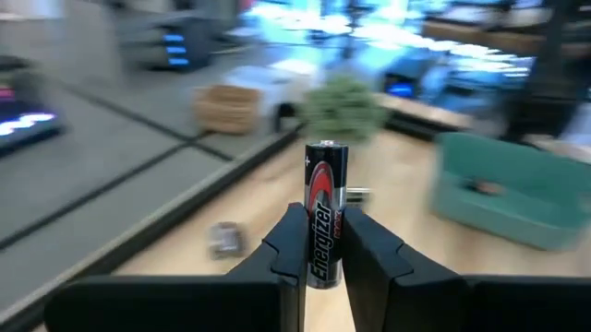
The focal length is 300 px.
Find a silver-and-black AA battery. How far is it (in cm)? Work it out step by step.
Position in the image: (327, 153)
Edges: (326, 141), (326, 289)
Size in pixels = 289 − 141 = 148 px
Real size ≈ 4.9 cm
Distance from the camera = focal length × real size / size in pixels = 300 × 4.9 / 148 = 9.9 cm
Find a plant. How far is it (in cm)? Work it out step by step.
Position in the image: (342, 113)
Edges: (310, 135), (371, 93)
Size in pixels = √((371 − 310)² + (135 − 93)²) = 74 px
Real size ≈ 12.4 cm
Distance from the camera = focal length × real size / size in pixels = 300 × 12.4 / 74 = 50.3 cm
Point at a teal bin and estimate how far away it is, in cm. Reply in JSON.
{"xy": [528, 178], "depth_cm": 47.4}
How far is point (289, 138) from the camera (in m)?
0.602
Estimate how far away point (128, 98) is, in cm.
276.8
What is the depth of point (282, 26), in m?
4.911
